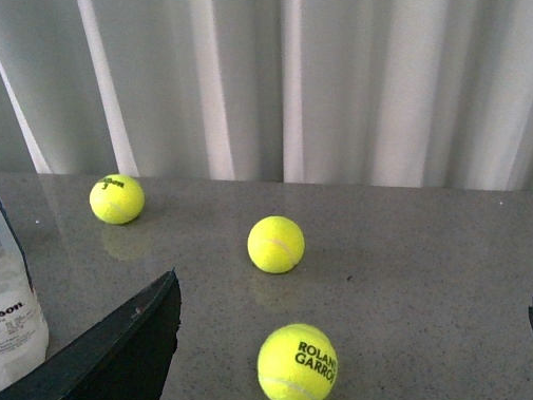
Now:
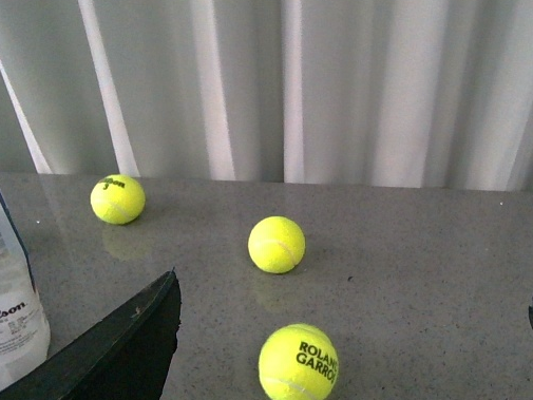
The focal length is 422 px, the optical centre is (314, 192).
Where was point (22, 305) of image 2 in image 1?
[20, 305]
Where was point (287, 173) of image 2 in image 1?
[287, 173]
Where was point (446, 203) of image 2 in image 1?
[446, 202]
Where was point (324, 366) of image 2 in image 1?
[323, 366]
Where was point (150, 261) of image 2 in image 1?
[149, 261]
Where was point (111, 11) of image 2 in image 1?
[110, 10]
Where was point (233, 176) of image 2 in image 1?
[233, 176]
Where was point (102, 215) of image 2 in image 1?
[102, 215]
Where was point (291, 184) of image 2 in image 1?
[291, 183]
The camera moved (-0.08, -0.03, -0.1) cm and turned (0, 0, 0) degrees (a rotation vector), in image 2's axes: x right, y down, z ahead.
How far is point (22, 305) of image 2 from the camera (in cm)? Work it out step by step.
In image 1: (20, 305)
Lens distortion: small
Without the rotation = (20, 305) rotated by (0, 0, 0) degrees = (20, 305)
Disparity in x = 20 − 22 = -2 px, too small to triangulate
Estimated depth ≈ 33.6 cm
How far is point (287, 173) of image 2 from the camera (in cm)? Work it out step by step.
In image 1: (287, 173)
Lens distortion: small
Without the rotation = (287, 173) rotated by (0, 0, 0) degrees = (287, 173)
Disparity in x = 287 − 287 = 0 px, too small to triangulate
Estimated depth ≈ 72.9 cm
